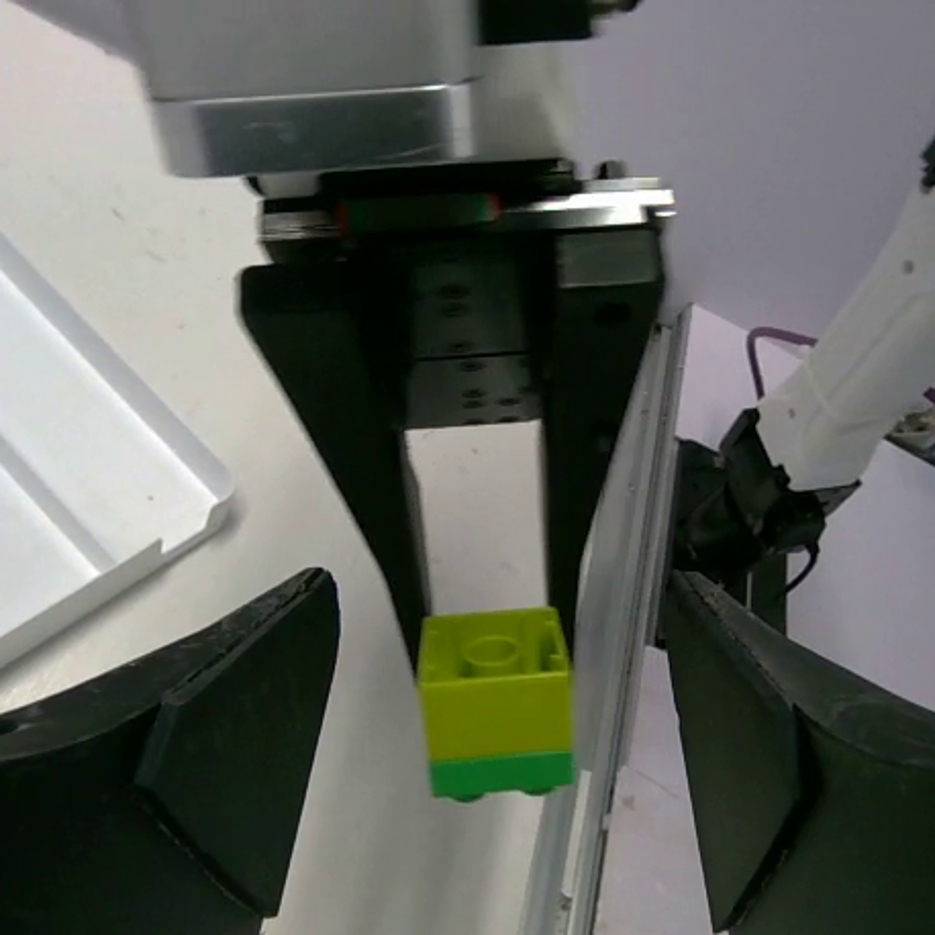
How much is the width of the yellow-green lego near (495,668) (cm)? 3.1 centimeters
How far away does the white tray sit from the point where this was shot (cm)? 44.5 centimeters
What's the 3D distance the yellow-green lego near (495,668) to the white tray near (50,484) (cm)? 37.8 centimeters
